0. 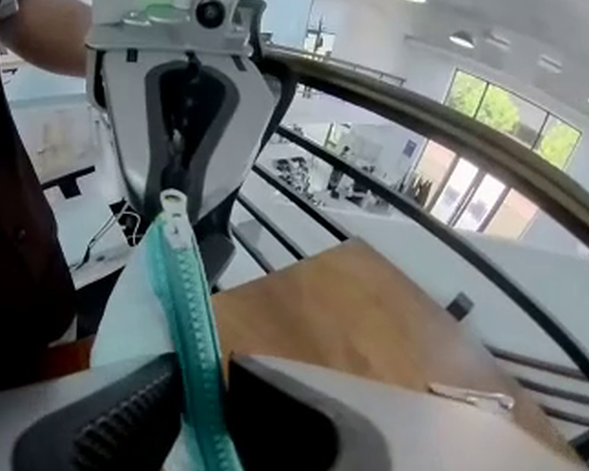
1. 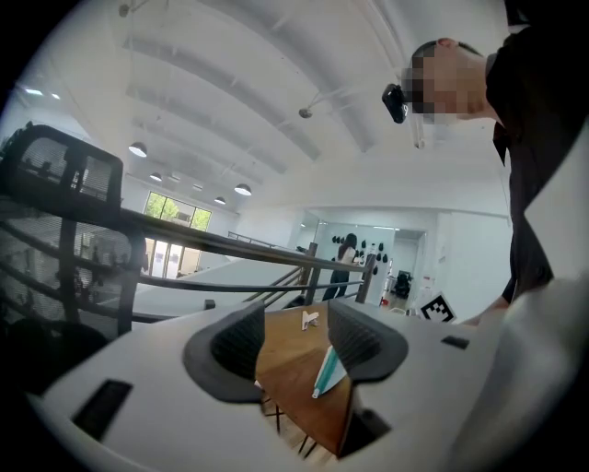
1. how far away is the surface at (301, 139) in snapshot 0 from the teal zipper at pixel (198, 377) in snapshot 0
825 mm
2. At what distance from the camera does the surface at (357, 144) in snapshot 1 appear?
2534 mm
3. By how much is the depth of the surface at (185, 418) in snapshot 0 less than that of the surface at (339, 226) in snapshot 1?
4813 mm
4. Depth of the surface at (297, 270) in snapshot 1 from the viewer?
3053 mm
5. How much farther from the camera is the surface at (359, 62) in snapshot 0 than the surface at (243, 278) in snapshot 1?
3503 mm
